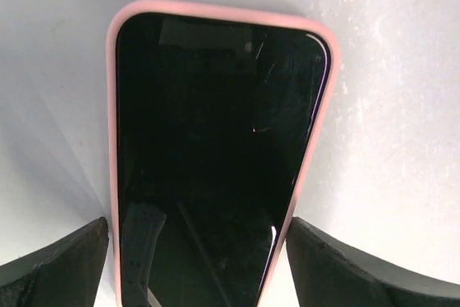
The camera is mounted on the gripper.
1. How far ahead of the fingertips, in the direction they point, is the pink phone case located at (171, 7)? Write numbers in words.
twenty-two millimetres
